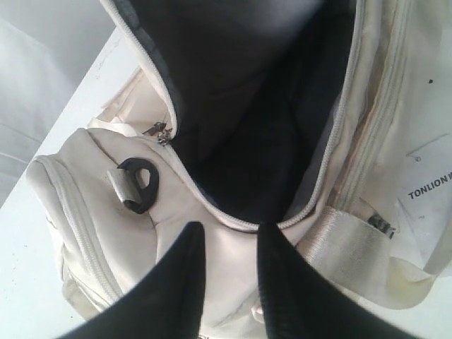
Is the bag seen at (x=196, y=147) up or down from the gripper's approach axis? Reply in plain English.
For pointing at the bag seen at (x=196, y=147), the required vertical shift in the gripper's own frame is down.
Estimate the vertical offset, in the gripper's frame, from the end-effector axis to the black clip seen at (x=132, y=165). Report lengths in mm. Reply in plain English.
The gripper's vertical error to the black clip seen at (x=132, y=165), expressed in its own frame, is 27mm down.
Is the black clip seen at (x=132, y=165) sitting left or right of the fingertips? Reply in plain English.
To center on the black clip seen at (x=132, y=165), the arm must translate left.
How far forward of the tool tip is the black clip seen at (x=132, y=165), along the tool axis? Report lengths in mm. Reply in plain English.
Ignoring sideways offset, the black clip seen at (x=132, y=165) is ahead of the fingertips along the gripper's pointing direction by 138mm.
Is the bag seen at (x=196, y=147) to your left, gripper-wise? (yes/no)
Yes
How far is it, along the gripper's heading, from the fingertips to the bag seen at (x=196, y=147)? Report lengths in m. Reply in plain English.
The bag seen at (x=196, y=147) lies ahead of the gripper tips, along the gripper axis, by 0.245m.
